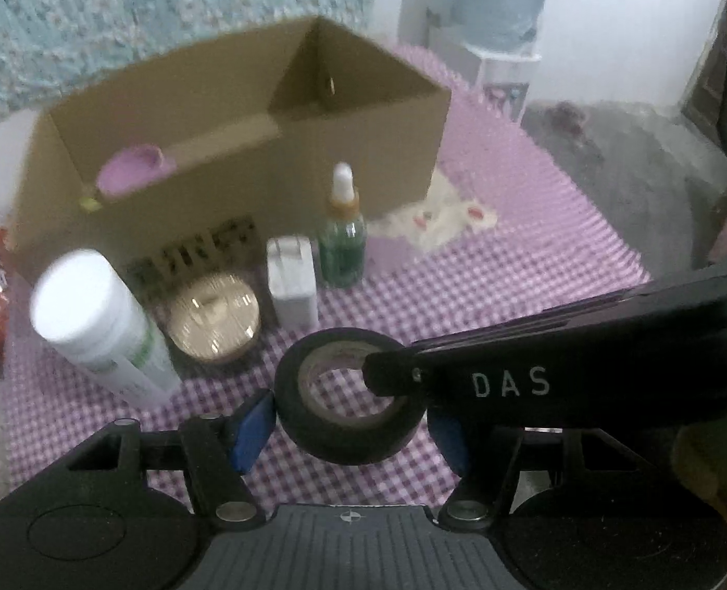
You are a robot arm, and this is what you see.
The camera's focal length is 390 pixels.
Looking at this photo, what's the depth of the spot at x=66, y=288? (in centimetres) Just the number.
Answer:
15.3
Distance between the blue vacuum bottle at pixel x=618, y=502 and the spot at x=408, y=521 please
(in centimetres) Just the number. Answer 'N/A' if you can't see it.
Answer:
N/A
Where in the image do you see the black tape roll, and how far from the camera (in centimetres)? Answer 'N/A' if you can't see it.
Answer:
x=351, y=396, 24.8 cm
At which pixel can you see the white charger, and how far away, in centimetres? Answer 'N/A' if you can't see it.
Answer:
x=291, y=287, 23.3 cm
Can you measure the spot at x=116, y=392 to the open cardboard box at pixel x=247, y=157? (in centimetres) Just the number. Answer 'N/A' if you can't see it.
Answer:
16.2
Does this frame include the gold round tin?
Answer:
Yes.
